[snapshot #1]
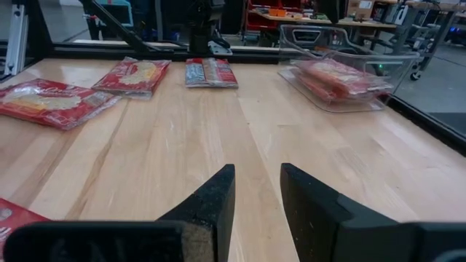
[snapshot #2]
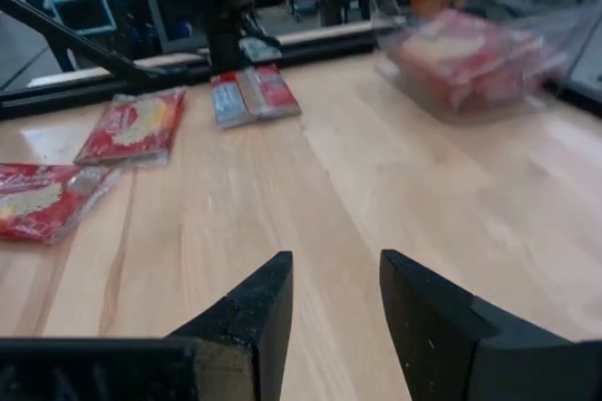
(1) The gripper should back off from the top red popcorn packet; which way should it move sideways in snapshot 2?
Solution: right
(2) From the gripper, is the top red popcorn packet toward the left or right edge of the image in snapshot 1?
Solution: left
